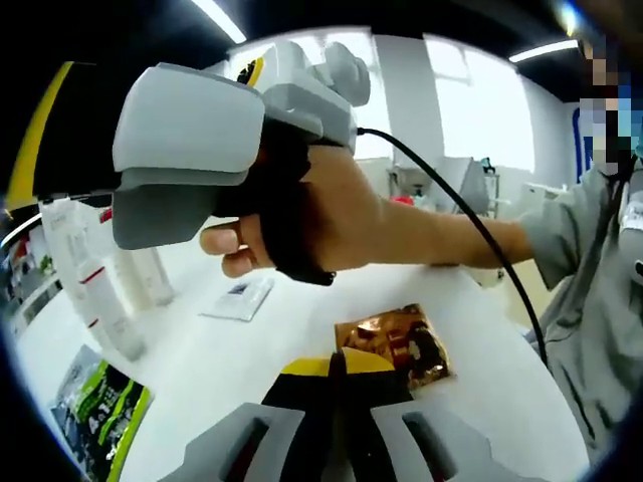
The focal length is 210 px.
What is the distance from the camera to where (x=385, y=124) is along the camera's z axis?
1.912m

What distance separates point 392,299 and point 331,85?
160 millimetres

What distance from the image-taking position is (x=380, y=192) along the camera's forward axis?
2161mm

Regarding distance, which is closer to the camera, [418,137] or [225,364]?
[225,364]

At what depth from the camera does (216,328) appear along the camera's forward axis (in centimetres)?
15.5

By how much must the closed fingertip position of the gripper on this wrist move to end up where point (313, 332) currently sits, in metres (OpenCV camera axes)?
(-0.011, 0.007, 0.023)

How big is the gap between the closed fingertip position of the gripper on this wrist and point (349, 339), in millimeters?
15

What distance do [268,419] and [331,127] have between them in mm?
122

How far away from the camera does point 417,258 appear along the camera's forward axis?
0.556 ft

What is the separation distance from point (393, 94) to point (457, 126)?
82.5 cm

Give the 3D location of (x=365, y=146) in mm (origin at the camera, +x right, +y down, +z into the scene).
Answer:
(348, -1136, 2029)

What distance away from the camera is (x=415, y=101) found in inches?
69.27

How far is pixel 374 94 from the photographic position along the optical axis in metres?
1.781

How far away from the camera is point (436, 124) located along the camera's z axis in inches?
72.10

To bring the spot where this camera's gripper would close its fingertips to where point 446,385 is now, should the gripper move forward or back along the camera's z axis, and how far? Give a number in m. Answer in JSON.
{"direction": "back", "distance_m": 0.036}

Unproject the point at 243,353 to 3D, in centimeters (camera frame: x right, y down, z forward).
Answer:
(-6.3, 7.1, 13.0)

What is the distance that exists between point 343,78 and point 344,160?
1.91 inches

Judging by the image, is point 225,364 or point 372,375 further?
point 225,364

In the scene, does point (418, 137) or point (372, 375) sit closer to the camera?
point (372, 375)

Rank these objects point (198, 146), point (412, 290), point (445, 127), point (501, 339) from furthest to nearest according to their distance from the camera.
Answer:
point (445, 127), point (412, 290), point (501, 339), point (198, 146)

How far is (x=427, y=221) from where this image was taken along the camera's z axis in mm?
160

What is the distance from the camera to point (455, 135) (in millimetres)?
1861

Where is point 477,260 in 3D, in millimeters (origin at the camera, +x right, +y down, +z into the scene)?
(153, 7, 186)

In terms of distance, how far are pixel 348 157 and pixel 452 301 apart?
0.138 metres

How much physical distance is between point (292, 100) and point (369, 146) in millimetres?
2271

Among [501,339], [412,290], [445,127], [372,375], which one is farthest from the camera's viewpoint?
[445,127]

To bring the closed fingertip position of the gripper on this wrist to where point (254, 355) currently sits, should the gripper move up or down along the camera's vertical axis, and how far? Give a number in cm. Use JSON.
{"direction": "down", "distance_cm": 2.0}
